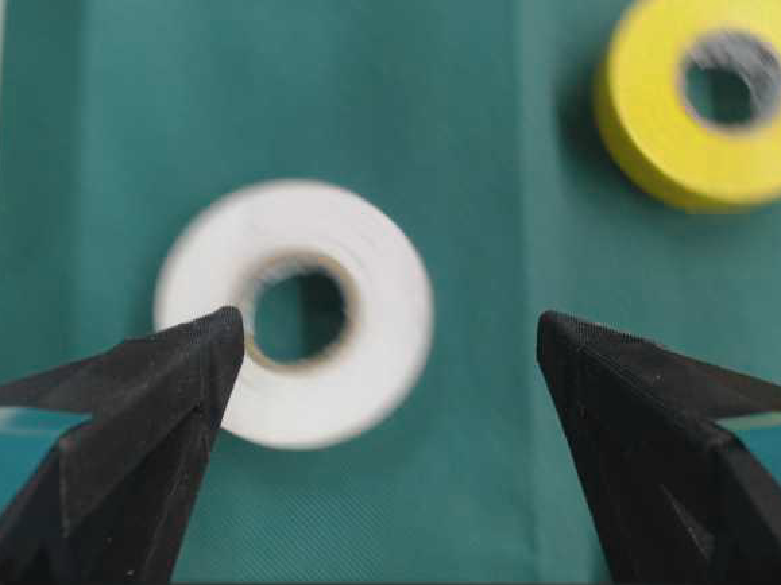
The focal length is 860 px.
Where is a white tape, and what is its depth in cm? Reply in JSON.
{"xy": [270, 229], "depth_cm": 24.6}
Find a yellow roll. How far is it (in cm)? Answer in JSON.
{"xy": [750, 24], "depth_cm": 26.3}
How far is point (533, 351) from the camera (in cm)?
26.4
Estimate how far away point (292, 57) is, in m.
0.275
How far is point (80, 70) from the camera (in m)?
0.270
